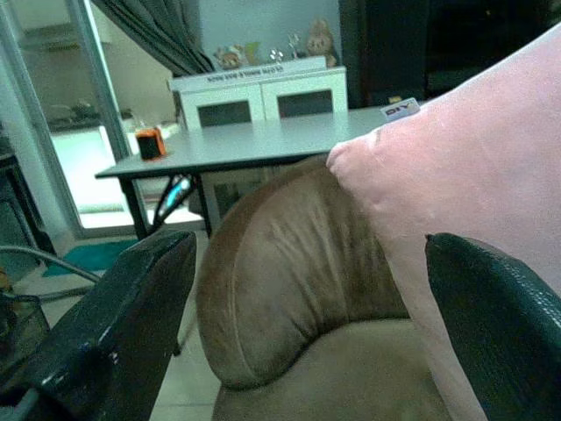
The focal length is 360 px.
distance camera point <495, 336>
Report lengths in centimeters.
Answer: Close to 7.3 cm.
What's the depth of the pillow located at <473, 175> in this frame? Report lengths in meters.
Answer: Looks like 0.273 m.
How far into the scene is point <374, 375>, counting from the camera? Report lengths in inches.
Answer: It's roughly 24.7 in from the lens.
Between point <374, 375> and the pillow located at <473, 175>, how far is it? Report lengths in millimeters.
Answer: Just about 475 mm.
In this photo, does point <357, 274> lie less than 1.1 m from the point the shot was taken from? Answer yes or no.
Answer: yes
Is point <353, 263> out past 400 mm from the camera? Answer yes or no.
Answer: yes
